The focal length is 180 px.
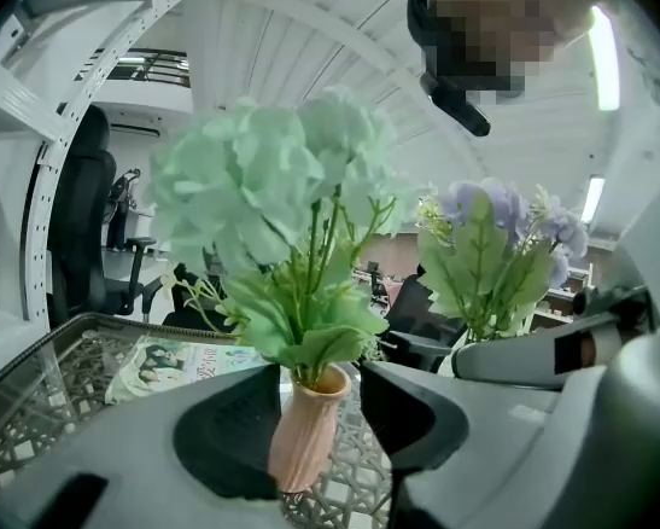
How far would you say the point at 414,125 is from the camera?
6.073ft

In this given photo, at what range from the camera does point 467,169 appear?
7.457 feet

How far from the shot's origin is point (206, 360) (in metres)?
0.282

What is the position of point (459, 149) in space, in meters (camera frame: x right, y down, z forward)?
(1.751, -1.565, 2.009)

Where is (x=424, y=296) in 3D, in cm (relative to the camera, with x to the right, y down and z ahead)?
(51.3, 16.7, 93.3)

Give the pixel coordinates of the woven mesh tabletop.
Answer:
[36, 406]

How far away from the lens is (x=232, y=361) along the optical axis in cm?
30.8

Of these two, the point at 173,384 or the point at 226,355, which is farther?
the point at 226,355

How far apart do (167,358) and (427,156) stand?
319.3 centimetres

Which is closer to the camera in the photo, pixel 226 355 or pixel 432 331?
pixel 226 355

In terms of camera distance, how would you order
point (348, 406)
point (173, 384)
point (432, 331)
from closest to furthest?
point (173, 384) → point (348, 406) → point (432, 331)

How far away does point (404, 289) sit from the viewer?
1.078 metres

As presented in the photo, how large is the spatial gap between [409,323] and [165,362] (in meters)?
0.994

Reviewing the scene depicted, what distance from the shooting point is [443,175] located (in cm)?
257.1

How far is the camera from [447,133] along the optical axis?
184.9cm

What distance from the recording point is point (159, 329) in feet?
1.045

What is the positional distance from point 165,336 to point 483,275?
0.544m

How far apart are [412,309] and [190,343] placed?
98.5cm

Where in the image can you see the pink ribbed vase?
[307, 436]
